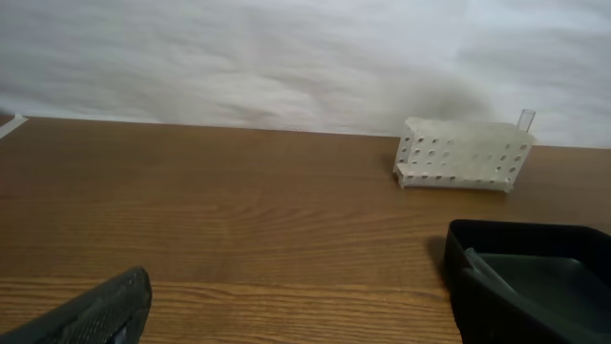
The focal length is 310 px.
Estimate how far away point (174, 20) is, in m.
0.530
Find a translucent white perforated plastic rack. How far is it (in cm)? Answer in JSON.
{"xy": [454, 154], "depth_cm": 45.5}
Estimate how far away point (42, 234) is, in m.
0.340
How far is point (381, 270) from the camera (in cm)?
32.8
